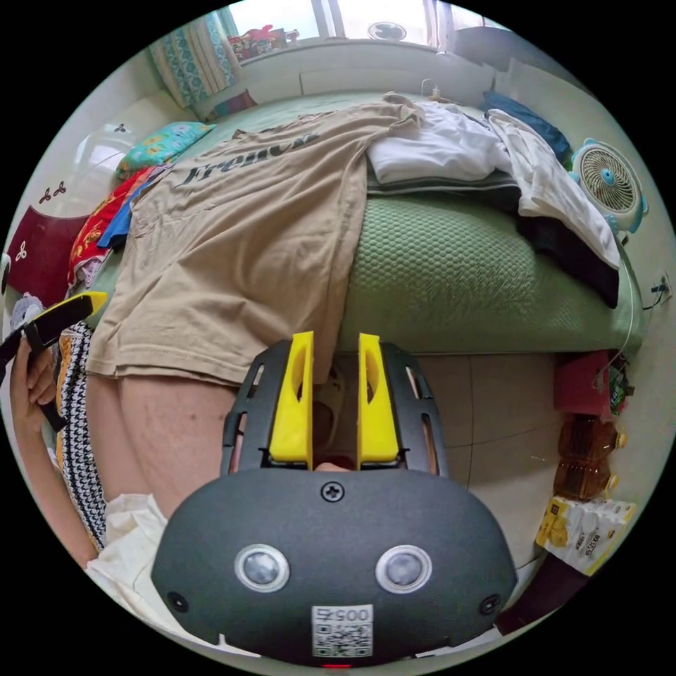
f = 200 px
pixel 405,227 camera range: 177 mm.
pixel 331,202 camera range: 189 mm.
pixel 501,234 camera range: 159 mm.
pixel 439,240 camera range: 170 mm.
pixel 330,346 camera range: 214 mm.
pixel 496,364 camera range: 567 mm.
